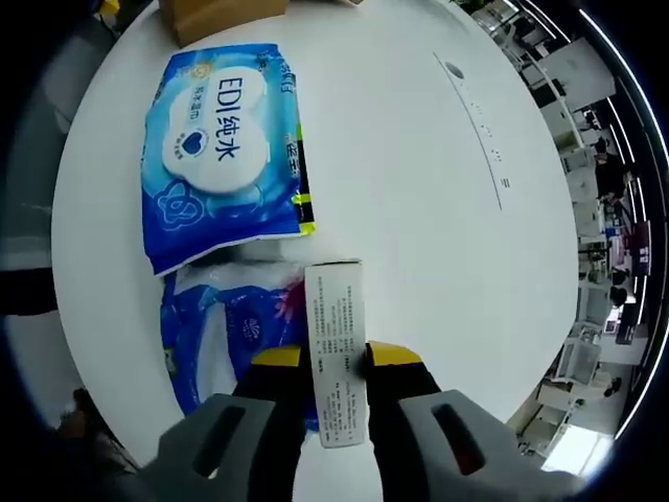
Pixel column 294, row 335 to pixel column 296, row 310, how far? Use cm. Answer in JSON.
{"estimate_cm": 1.4}
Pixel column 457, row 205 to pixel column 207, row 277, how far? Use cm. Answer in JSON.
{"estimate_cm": 23.1}
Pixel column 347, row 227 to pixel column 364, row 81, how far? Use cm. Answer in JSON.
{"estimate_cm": 16.6}
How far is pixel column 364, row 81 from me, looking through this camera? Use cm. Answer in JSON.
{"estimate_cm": 18.7}
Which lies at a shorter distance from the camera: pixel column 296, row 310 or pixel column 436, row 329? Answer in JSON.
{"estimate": "pixel column 296, row 310"}
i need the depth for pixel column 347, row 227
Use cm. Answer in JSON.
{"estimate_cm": 17.1}
